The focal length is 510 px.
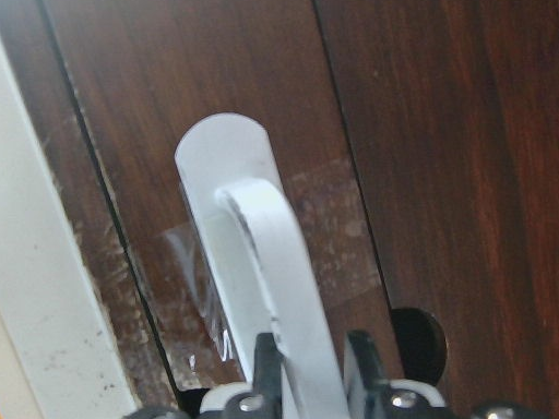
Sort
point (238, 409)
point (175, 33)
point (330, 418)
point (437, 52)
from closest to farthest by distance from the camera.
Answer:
point (238, 409), point (330, 418), point (175, 33), point (437, 52)

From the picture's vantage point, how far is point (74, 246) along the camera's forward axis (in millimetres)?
155

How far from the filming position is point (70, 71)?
150 millimetres

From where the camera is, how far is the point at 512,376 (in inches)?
7.96

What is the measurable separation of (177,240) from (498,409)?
0.102m

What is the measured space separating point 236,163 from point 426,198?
0.072m

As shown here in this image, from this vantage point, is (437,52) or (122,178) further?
(437,52)

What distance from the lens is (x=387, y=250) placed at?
18.3cm

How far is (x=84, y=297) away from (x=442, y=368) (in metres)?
0.132

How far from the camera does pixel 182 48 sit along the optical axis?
15.8cm

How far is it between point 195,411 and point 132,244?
59mm

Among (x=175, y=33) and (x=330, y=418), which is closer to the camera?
(x=330, y=418)

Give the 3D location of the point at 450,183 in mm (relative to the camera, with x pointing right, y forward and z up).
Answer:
(62, 187, 9)

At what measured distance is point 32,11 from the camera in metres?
0.146

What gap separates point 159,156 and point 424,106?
0.093 metres

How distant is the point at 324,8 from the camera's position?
0.169 m

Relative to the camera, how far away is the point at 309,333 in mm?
135

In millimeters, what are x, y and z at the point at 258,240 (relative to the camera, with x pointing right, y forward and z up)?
(-6, 134, -8)

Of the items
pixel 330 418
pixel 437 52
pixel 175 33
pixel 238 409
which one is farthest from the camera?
pixel 437 52

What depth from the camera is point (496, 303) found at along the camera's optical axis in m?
0.197

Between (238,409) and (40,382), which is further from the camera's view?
(40,382)

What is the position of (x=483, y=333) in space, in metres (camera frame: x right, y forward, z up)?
(0.079, 0.197, -0.048)

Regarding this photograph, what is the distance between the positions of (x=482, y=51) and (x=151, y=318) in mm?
147
